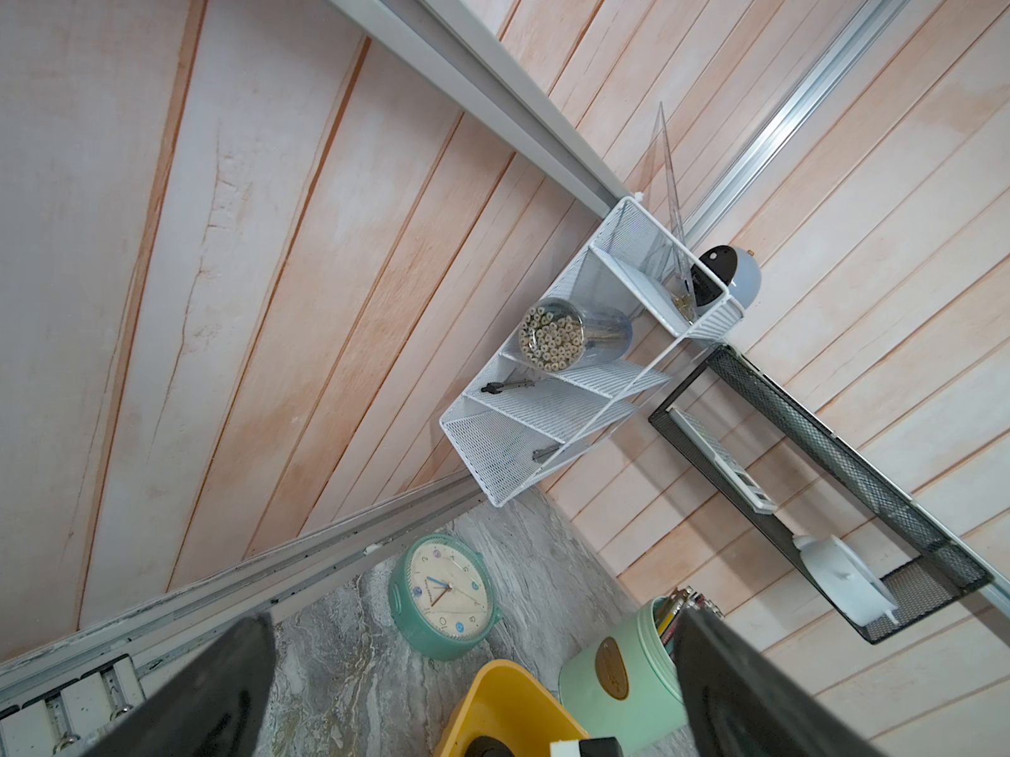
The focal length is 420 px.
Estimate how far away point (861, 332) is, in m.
0.550
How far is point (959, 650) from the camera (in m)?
0.515
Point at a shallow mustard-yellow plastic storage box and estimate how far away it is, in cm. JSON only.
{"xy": [507, 708], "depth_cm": 42.5}
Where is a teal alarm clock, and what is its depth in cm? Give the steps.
Location: (440, 590)
Edge pixels: (392, 618), (488, 576)
Size in the image = sqrt((488 - 392)^2 + (618 - 576)^2) = 105 px
Real size ≈ 12.5 cm
Depth = focal length * real size / size in the image = 420 * 12.5 / 105 = 50.0 cm
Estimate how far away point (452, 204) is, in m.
0.308
